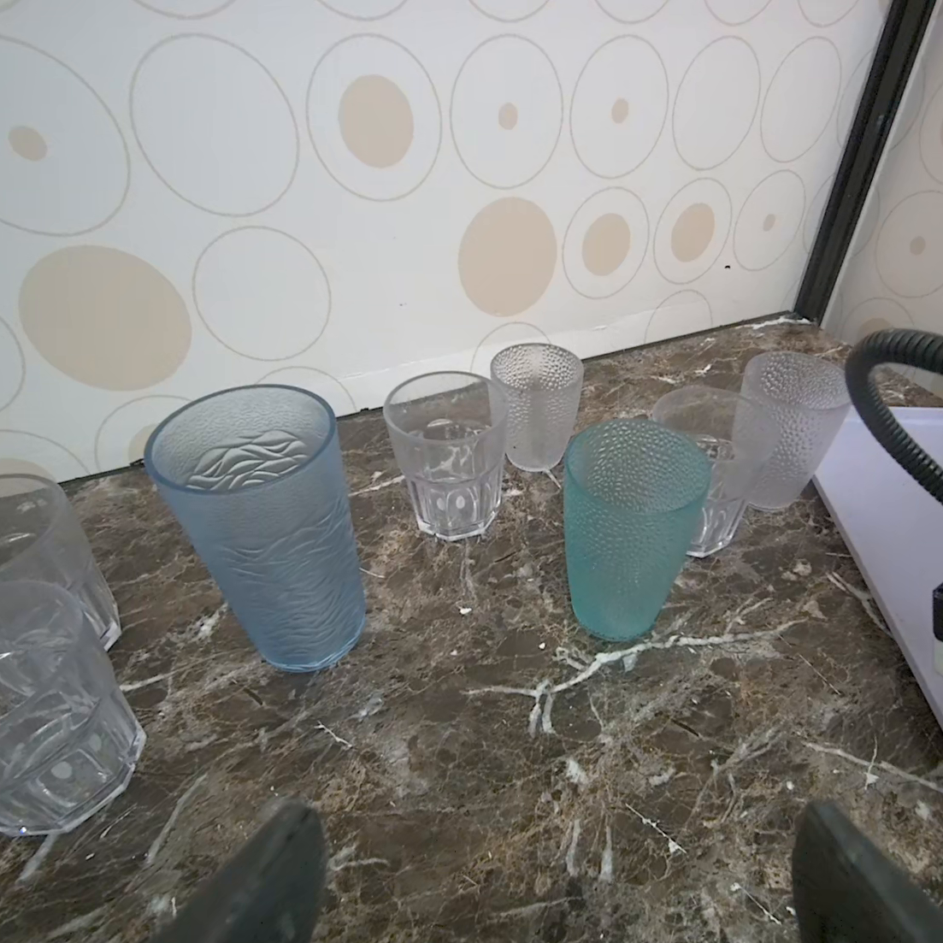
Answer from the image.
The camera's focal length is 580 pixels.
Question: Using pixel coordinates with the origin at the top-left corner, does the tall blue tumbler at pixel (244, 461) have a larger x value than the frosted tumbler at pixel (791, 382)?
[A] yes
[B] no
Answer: B

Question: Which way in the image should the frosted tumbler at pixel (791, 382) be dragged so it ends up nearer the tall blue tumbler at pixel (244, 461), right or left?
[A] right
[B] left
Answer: B

